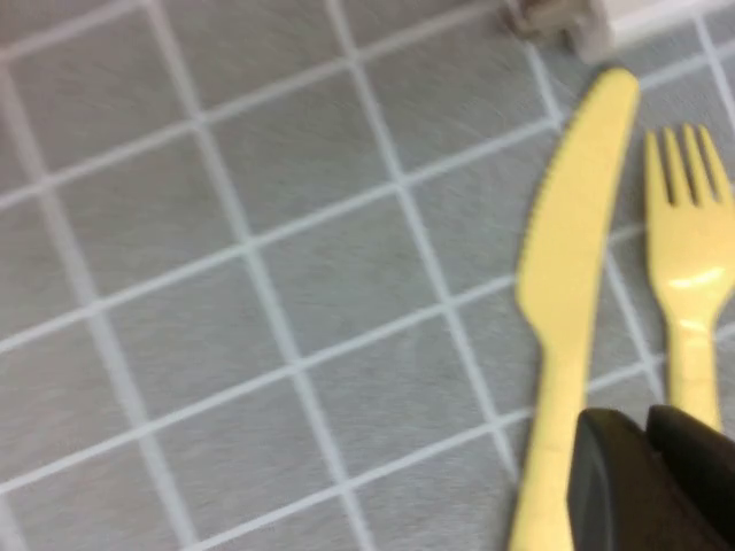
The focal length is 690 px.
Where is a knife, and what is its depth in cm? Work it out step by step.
Pixel: (559, 266)
Opposite edges: (517, 302), (595, 313)
Size in the image = √((595 − 517)² + (313 − 302)²) = 79 px
Actual size ≈ 2.4 cm
Depth = focal length × actual size ÷ size in the image = 690 × 2.4 ÷ 79 = 21.0 cm
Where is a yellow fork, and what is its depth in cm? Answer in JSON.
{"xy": [690, 226], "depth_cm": 20.8}
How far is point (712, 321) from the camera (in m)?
0.21
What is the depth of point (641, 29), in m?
0.21
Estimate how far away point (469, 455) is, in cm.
21.8
